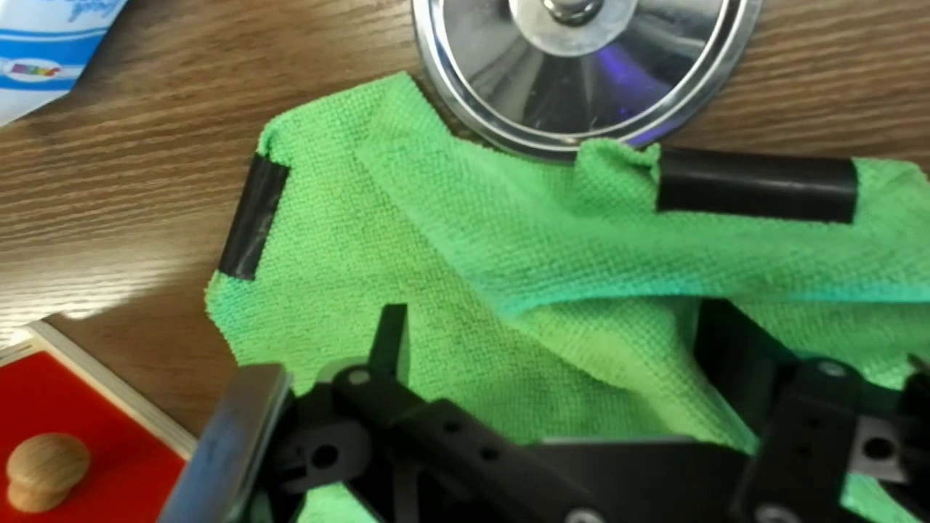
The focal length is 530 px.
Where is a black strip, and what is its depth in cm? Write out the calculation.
Pixel: (760, 186)
Edge pixels: (755, 216), (759, 155)
Apparent size = √((759 - 755)² + (216 - 155)²) = 61 px
Real size ≈ 1.8 cm
Depth = focal length × real size / apparent size = 530 × 1.8 / 61 = 15.6 cm
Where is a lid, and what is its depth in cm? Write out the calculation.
Pixel: (556, 73)
Edge pixels: (431, 79), (725, 79)
Apparent size = 725 - 431 = 294 px
Real size ≈ 9.1 cm
Depth = focal length × real size / apparent size = 530 × 9.1 / 294 = 16.4 cm
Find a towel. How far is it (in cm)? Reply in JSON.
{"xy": [554, 278], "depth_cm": 15.1}
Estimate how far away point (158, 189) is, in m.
0.222
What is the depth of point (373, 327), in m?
0.196
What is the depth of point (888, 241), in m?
0.141
